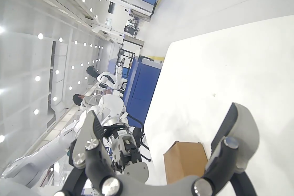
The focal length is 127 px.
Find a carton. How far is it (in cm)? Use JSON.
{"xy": [185, 158], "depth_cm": 28.6}
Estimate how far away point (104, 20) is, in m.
5.83
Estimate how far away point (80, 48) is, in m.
5.70
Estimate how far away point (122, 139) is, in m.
0.30
